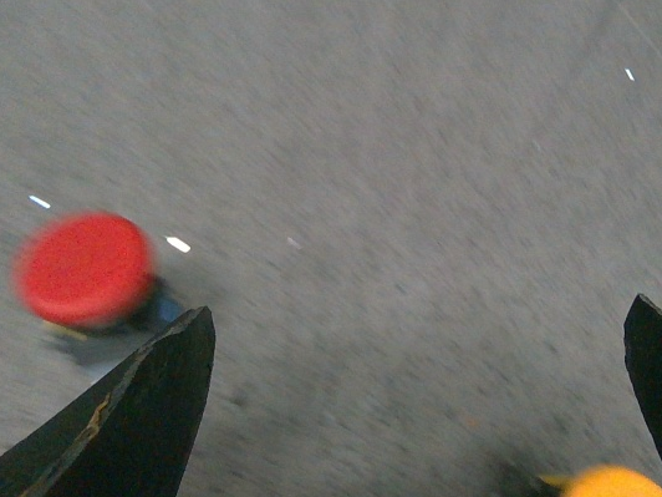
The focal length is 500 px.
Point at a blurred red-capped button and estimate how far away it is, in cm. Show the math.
Location: (83, 269)
Edge pixels: (63, 218), (109, 329)
Span in pixels = √((109 − 63)² + (329 − 218)²) = 120 px
True span ≈ 3.8 cm
Depth = focal length × true span / span in pixels = 500 × 3.8 / 120 = 15.8 cm
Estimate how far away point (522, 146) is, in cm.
32.4
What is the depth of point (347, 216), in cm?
26.8
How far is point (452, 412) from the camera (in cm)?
21.2
